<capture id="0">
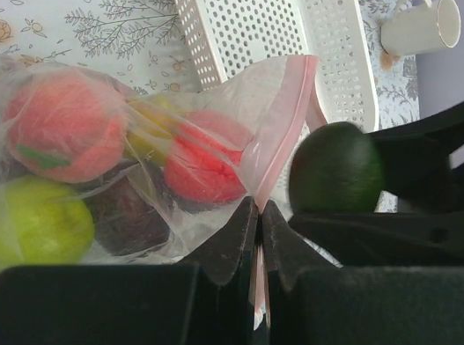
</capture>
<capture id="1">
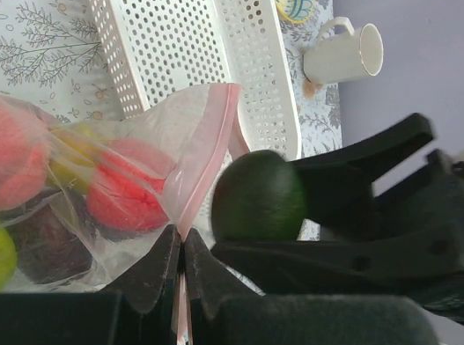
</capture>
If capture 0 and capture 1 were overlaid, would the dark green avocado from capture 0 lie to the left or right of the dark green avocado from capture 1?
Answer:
right
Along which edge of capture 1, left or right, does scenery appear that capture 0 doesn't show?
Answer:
right
